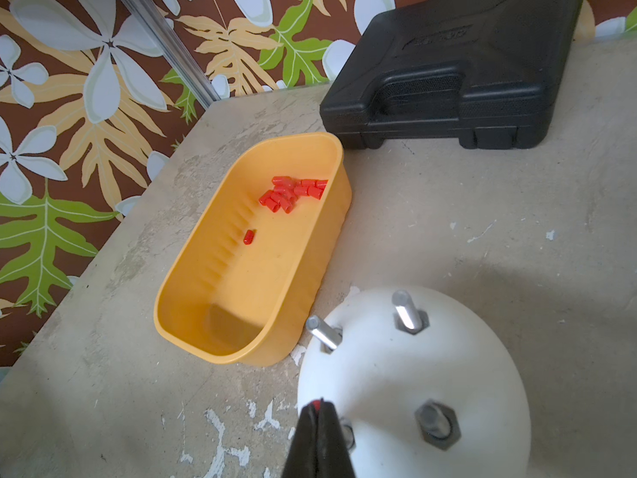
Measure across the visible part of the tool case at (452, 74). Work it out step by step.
Physical size ≈ 22.8 cm
Endpoints: (338, 74), (562, 74)
Size in pixels = 562 − 338 = 224 px
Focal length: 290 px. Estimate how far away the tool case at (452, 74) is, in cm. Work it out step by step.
Depth = focal length × physical size / size in pixels = 290 × 22.8 / 224 = 29.5 cm
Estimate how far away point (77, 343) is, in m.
0.459
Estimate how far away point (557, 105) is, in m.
0.282
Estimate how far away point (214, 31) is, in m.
0.578
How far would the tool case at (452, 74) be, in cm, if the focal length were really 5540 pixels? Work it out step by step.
Depth = focal length × physical size / size in pixels = 5540 × 22.8 / 224 = 563.9 cm
